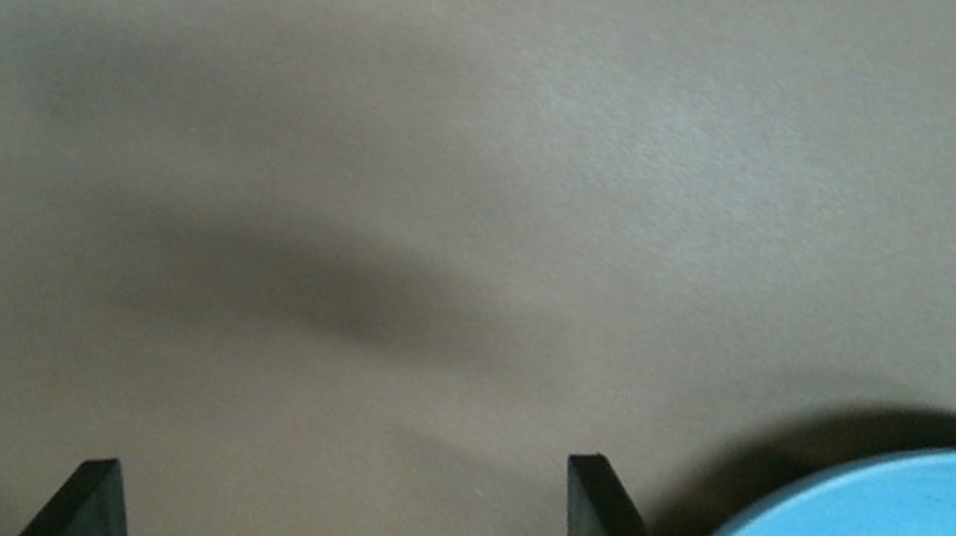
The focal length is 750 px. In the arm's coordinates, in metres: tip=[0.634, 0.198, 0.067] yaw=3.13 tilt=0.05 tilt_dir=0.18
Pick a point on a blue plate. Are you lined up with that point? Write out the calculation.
Blue plate: at (912, 525)
Spot straight below the gripper: (371, 356)
Offset right in the picture ≈ 0.168 m
Offset up in the picture ≈ -0.054 m
Picture right, in the arm's axes = (cos(yaw), sin(yaw)) = (cos(3.13), sin(3.13)) = (-1.000, 0.012)
Picture up, in the arm's axes = (-sin(yaw), cos(yaw)) = (-0.012, -1.000)
Move = offset right * picture right + offset up * picture up = 0.168 * (-1.000, 0.012) + (-0.054) * (-0.012, -1.000) = (-0.167, 0.056) m
New position = tip + move = (0.634, 0.198) + (-0.167, 0.056) = (0.467, 0.254) m
Distance to move = sqrt((-0.167)^2 + 0.056^2) = 0.176 m
Lined up (within 0.02 m)? 0.176 >= 0.02, so no
